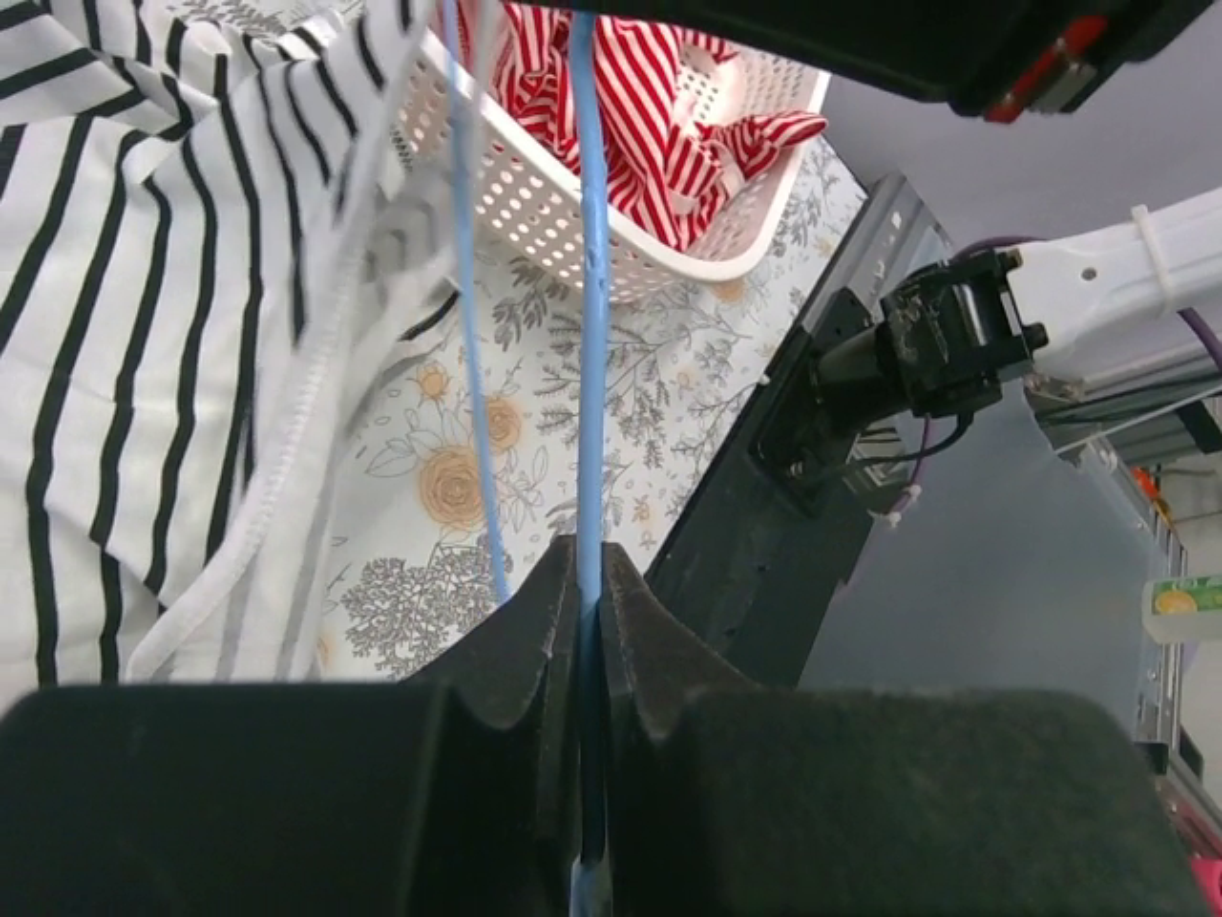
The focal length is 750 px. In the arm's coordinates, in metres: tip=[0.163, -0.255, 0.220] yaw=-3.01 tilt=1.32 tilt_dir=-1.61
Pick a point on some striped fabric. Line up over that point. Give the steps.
Striped fabric: pixel (193, 214)
Going straight down, the gripper lands at: (314, 662)
Gap right in the picture ≈ -0.081 m
Gap up in the picture ≈ 0.169 m
Picture right, in the arm's axes = (cos(yaw), sin(yaw)) = (cos(-3.01), sin(-3.01)) = (-0.991, -0.131)
Picture up, in the arm's axes = (-sin(yaw), cos(yaw)) = (0.131, -0.991)
Move = gap right * picture right + gap up * picture up = -0.081 * (-0.991, -0.131) + 0.169 * (0.131, -0.991) = (0.102, -0.157) m
Goal = tip + move = (0.163, -0.255) + (0.102, -0.157) = (0.265, -0.412) m
Distance to move = sqrt(0.102^2 + (-0.157)^2) = 0.187 m
Lined up to begin with (within 0.02 m)? 0.187 >= 0.02, so no
